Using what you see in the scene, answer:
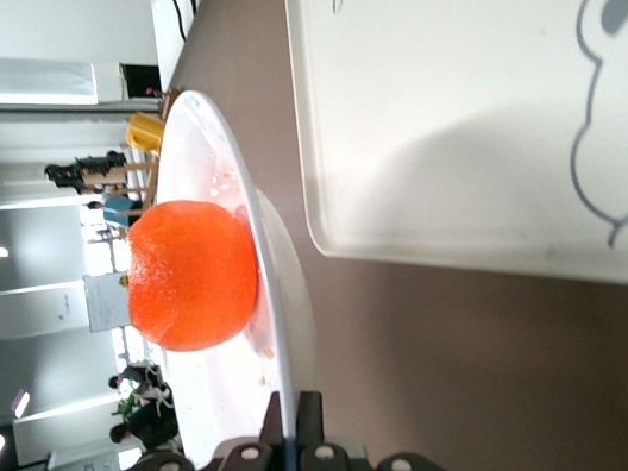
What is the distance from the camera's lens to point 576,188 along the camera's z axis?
0.177m

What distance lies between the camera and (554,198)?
18.7cm

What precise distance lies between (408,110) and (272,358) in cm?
16.5

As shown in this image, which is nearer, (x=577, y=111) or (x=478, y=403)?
(x=577, y=111)

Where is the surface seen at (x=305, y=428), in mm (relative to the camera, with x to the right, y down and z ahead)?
(-3, 56, 131)

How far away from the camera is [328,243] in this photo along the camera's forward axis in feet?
1.275

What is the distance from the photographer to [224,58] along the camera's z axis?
62.9 centimetres

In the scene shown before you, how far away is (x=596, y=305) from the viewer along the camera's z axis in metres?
0.176

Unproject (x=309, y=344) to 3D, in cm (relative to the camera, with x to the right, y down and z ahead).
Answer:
(-0.1, 4.0, 16.7)

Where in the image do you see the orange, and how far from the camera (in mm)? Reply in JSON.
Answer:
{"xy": [189, 274], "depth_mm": 187}

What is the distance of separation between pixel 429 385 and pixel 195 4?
726 mm

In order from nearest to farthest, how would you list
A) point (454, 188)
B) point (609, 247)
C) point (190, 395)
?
point (609, 247), point (454, 188), point (190, 395)

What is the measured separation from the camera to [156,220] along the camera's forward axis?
19.1 cm

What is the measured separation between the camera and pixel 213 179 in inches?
9.17

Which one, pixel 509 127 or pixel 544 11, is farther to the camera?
pixel 509 127

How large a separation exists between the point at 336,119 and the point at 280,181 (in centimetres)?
13.7

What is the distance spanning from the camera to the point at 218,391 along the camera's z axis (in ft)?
0.833

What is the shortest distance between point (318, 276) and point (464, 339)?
0.190 meters

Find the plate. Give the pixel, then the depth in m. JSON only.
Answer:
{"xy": [282, 321], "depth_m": 0.137}
